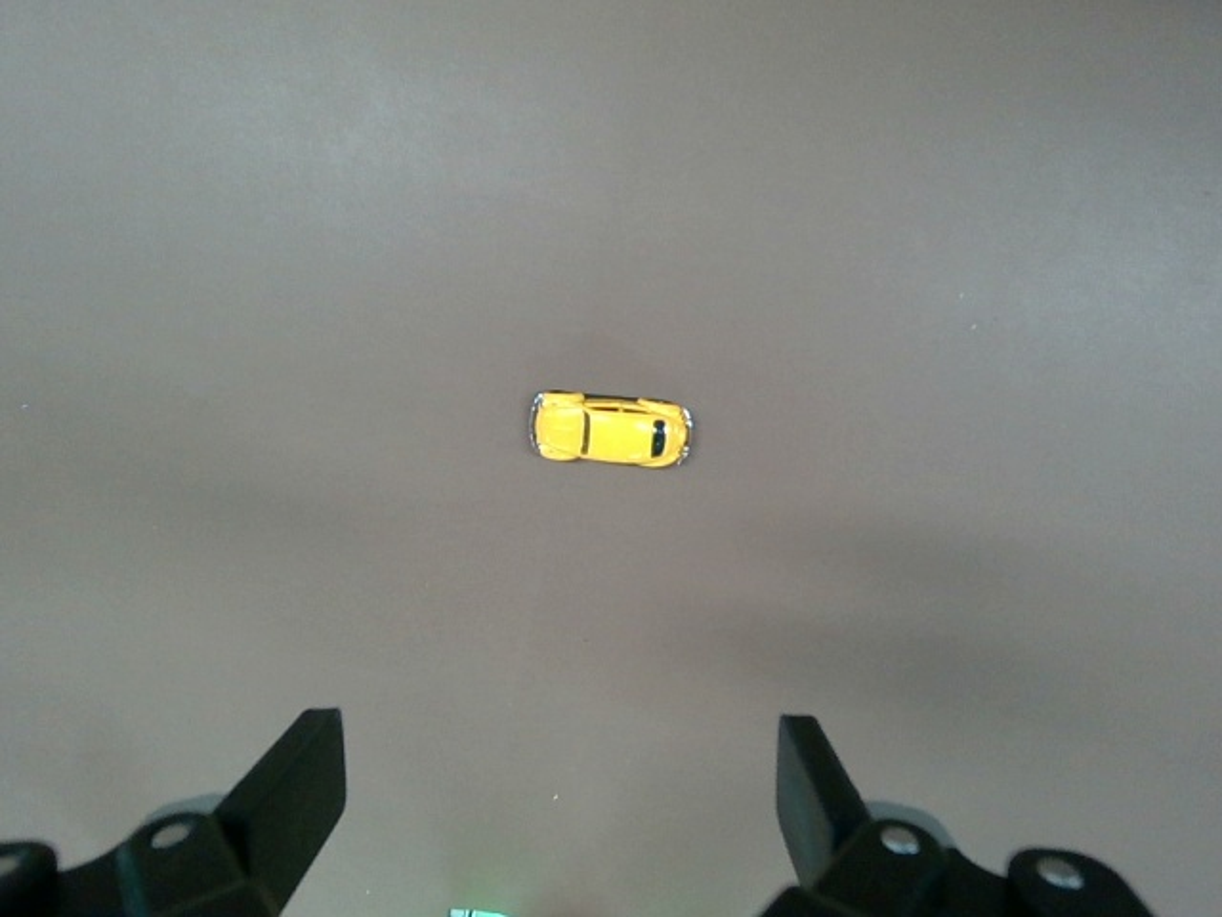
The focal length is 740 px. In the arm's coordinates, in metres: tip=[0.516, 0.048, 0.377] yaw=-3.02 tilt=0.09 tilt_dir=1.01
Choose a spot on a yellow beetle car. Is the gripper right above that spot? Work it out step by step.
Yellow beetle car: at (596, 428)
Where the gripper would land: (624, 453)
Gap right in the image ≈ -0.019 m
Gap up in the image ≈ 0.017 m
Image right, in the arm's axes = (cos(yaw), sin(yaw)) = (cos(-3.02), sin(-3.02)) = (-0.993, -0.121)
Image up, in the arm's axes = (-sin(yaw), cos(yaw)) = (0.121, -0.993)
Move = gap right × image right + gap up × image up = -0.019 × (-0.993, -0.121) + 0.017 × (0.121, -0.993) = (0.021, -0.015) m
Target = tip + move = (0.516, 0.048) + (0.021, -0.015) = (0.537, 0.033) m
Length of the move = √(0.021² + (-0.015)²) = 0.026 m
Lined up (within 0.02 m)? 0.026 ≥ 0.02, so no
